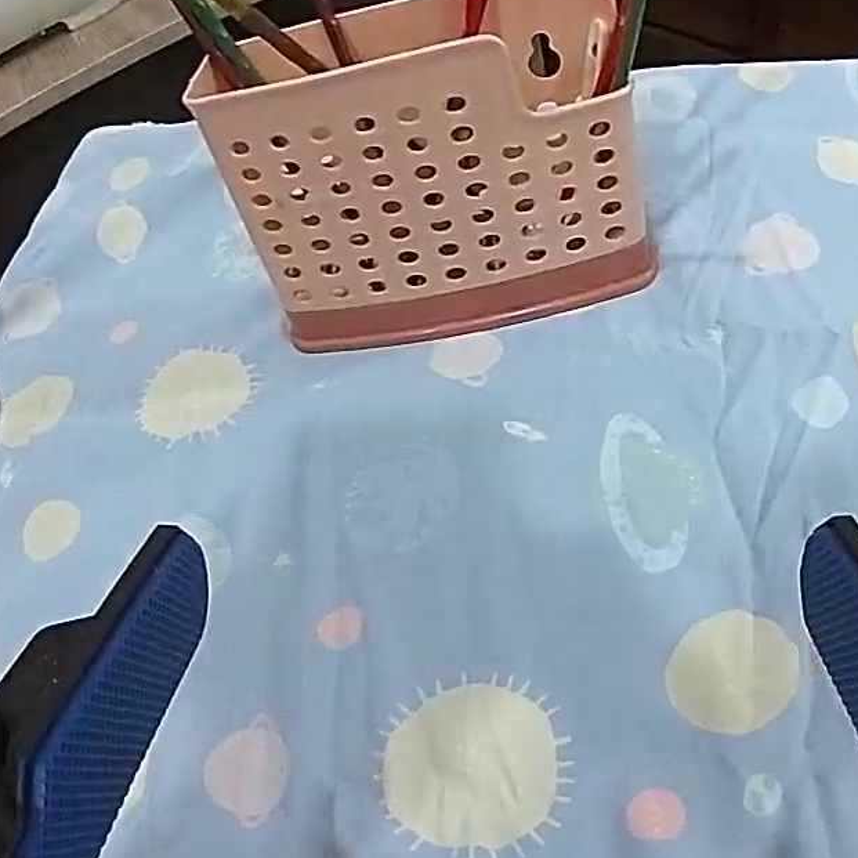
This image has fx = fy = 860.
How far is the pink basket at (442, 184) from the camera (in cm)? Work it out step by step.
True size ≈ 17.8 cm
Edge pixels: (237, 209), (631, 123)
Size in pixels = √((631 - 237)² + (209 - 123)²) = 403 px
Depth = focal length · true size / size in pixels = 860 · 17.8 / 403 = 38.0 cm
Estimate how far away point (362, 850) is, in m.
0.24
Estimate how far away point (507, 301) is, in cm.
40.8
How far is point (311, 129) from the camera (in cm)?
34.1
